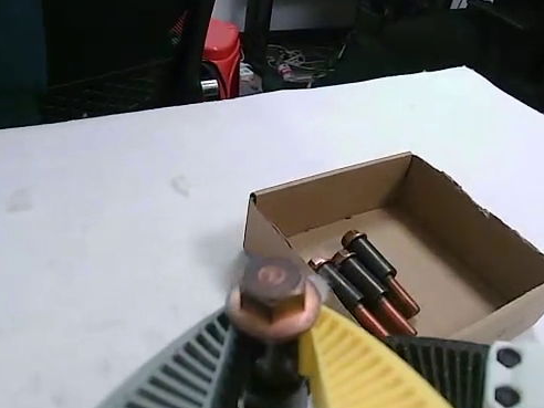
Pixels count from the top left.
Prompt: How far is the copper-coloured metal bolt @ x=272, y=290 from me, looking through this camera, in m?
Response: 0.109 metres

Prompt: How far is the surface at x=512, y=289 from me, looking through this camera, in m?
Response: 0.346 metres

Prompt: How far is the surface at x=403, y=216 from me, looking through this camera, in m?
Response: 0.410 metres

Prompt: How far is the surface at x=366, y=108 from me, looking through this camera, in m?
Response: 0.558 metres

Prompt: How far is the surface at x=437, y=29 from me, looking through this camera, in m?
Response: 1.569 metres

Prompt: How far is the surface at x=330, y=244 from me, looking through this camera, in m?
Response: 0.371 metres

